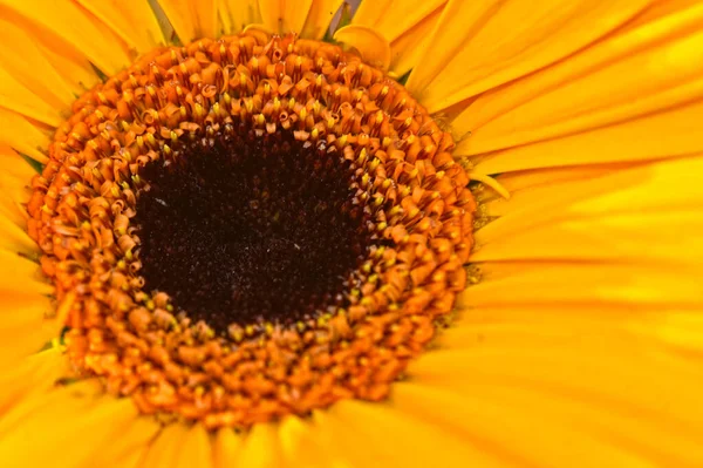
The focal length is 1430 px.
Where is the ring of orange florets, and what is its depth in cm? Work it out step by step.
Location: (250, 353)
Edge pixels: (39, 241), (471, 216)
Size in the image = sqrt((471 - 39)**2 + (241 - 216)**2) = 433 px
True size ~ 3.1 cm
Distance from the camera = focal length * true size / size in the image = 1430 * 3.1 / 433 = 10.2 cm
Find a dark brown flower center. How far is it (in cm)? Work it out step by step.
Location: (252, 229)
Edge pixels: (135, 222), (376, 236)
Size in the image = sqrt((376 - 135)**2 + (236 - 222)**2) = 241 px
True size ~ 1.7 cm
Distance from the camera = focal length * true size / size in the image = 1430 * 1.7 / 241 = 10.1 cm
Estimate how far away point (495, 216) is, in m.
0.102
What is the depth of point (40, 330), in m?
0.095
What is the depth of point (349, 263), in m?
0.100
